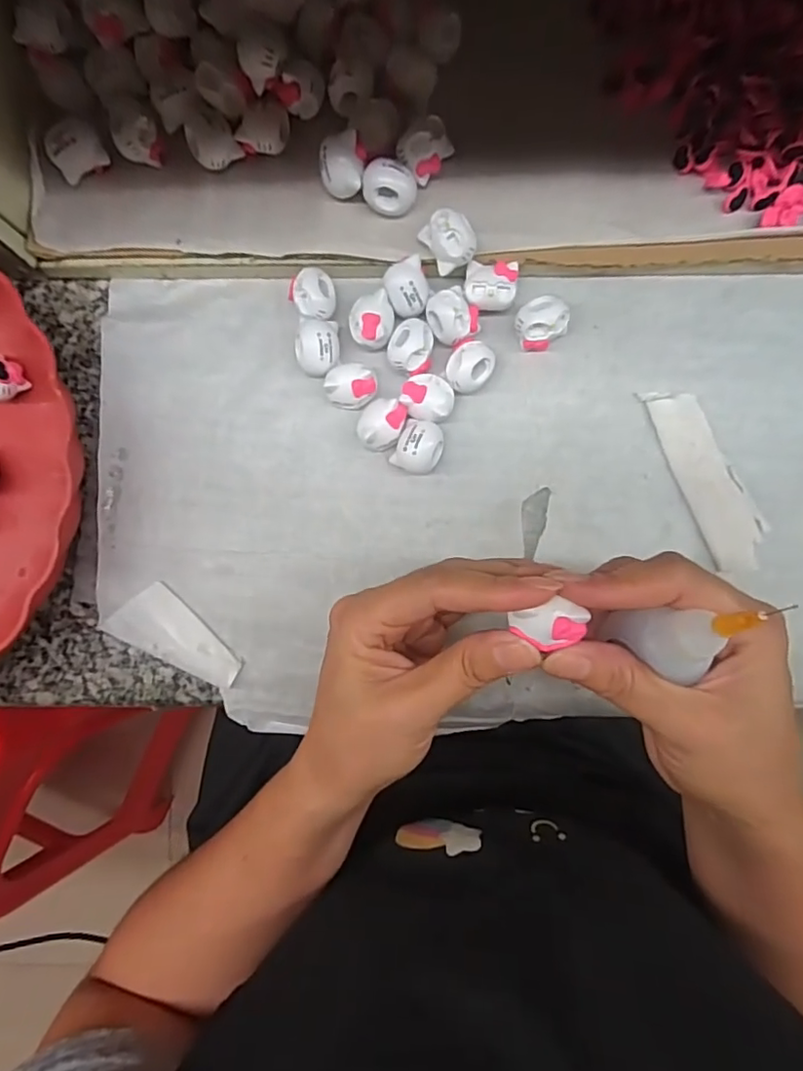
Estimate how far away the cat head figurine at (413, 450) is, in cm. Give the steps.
Edge pixels: (432, 422), (406, 473)
Real size ≈ 2.7 cm
Apparent size = √((432 - 406)² + (473 - 422)²) = 57 px
Focal length ≈ 560 px
Depth = focal length × real size / apparent size = 560 × 2.7 / 57 = 26.5 cm
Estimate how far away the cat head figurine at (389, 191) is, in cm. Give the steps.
Edge pixels: (389, 158), (389, 218)
Real size ≈ 2.8 cm
Apparent size = 218 - 158 = 60 px
Depth = focal length × real size / apparent size = 560 × 2.8 / 60 = 26.1 cm
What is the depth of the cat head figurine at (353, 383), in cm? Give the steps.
Edge pixels: (323, 386), (377, 386)
Real size ≈ 2.7 cm
Apparent size = 377 - 323 = 54 px
Depth = focal length × real size / apparent size = 560 × 2.7 / 54 = 28.0 cm
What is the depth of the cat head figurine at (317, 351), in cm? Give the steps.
Edge pixels: (317, 319), (317, 377)
Real size ≈ 2.8 cm
Apparent size = 377 - 319 = 58 px
Depth = focal length × real size / apparent size = 560 × 2.8 / 58 = 27.0 cm
